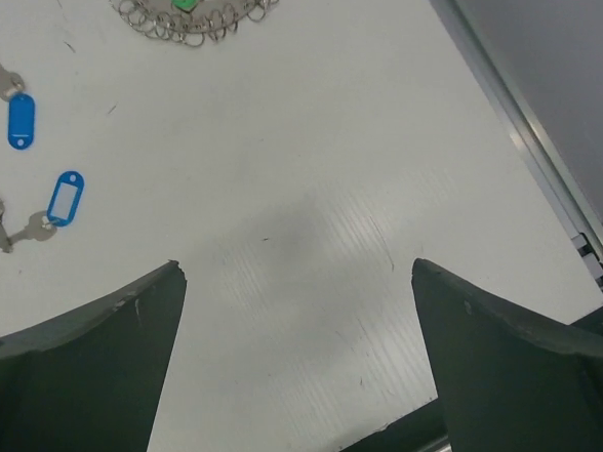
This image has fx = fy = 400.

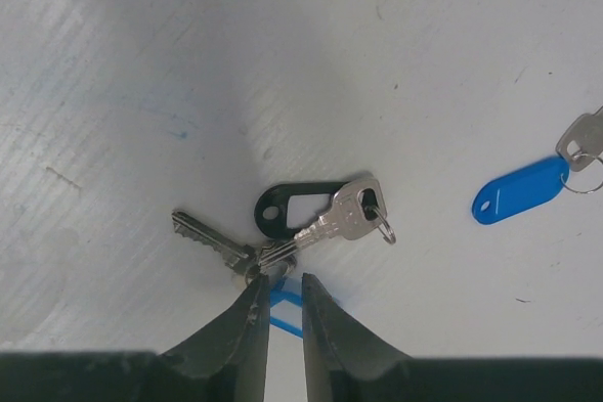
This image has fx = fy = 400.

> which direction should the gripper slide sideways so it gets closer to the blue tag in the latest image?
Right.
